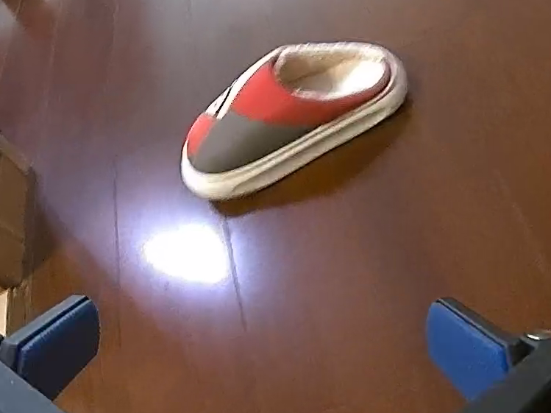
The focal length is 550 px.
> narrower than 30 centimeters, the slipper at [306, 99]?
Yes
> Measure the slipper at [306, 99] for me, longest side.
26.4 centimeters
